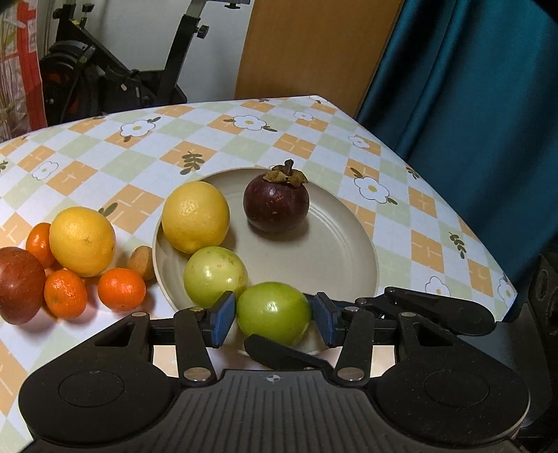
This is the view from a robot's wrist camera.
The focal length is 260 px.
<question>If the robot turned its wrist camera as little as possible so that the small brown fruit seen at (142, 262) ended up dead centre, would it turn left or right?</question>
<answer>left</answer>
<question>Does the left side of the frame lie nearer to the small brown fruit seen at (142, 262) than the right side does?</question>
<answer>yes</answer>
